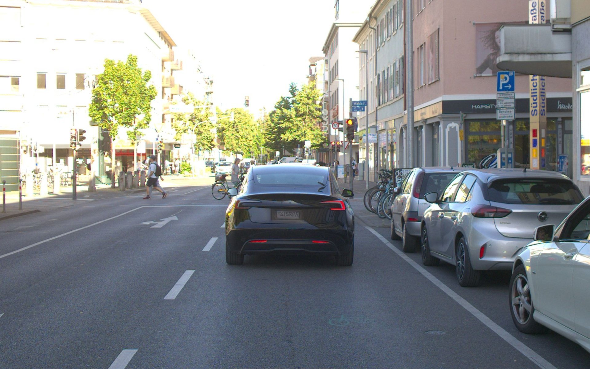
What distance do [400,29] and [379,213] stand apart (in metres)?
34.5

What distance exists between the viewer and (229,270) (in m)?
14.6

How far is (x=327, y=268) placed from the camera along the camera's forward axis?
49.1 ft

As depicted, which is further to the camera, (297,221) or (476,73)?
(476,73)

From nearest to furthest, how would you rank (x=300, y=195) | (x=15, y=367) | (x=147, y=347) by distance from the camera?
1. (x=15, y=367)
2. (x=147, y=347)
3. (x=300, y=195)

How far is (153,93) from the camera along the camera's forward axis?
6713 cm

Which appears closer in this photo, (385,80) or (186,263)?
(186,263)

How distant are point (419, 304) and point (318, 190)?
11.0 feet

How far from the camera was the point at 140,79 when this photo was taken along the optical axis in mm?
59722

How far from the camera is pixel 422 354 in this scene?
28.1 feet

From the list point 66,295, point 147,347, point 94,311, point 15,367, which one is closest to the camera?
point 15,367

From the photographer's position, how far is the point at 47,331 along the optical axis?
9387 millimetres

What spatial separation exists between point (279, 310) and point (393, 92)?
184ft

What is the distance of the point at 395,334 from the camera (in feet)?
30.8

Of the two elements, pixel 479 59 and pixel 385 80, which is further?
pixel 385 80

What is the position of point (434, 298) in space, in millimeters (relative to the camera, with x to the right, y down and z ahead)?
(1610, 1322, 11939)

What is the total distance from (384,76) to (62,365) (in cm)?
6537

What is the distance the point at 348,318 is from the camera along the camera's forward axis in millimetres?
10389

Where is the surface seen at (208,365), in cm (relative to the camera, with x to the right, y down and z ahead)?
(-65, 139, 800)

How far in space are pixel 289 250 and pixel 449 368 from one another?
251 inches

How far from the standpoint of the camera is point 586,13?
76.0ft

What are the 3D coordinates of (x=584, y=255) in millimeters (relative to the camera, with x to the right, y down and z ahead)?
(2149, 551, 7759)

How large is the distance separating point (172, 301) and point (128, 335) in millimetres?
2352
